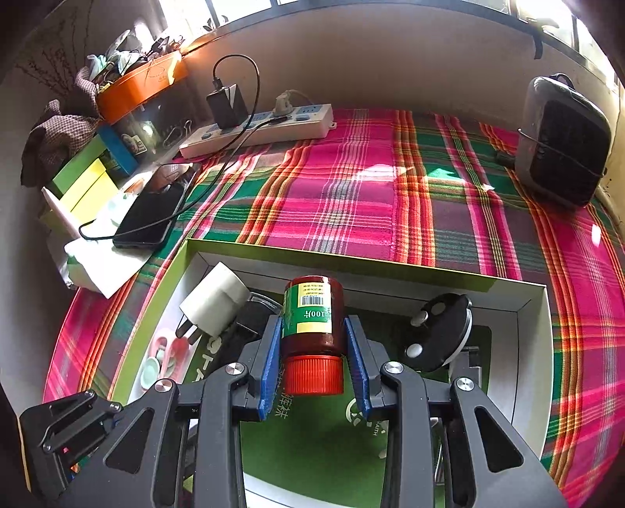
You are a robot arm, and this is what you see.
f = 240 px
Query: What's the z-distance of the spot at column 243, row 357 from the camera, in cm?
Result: 8.8 centimetres.
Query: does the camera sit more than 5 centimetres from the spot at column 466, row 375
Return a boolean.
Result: True
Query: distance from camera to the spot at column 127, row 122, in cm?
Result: 33.4 centimetres.
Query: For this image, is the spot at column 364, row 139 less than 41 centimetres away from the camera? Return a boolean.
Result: True
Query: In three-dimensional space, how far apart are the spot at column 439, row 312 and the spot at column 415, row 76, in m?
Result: 0.382 metres.
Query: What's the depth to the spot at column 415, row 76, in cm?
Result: 27.6 centimetres.
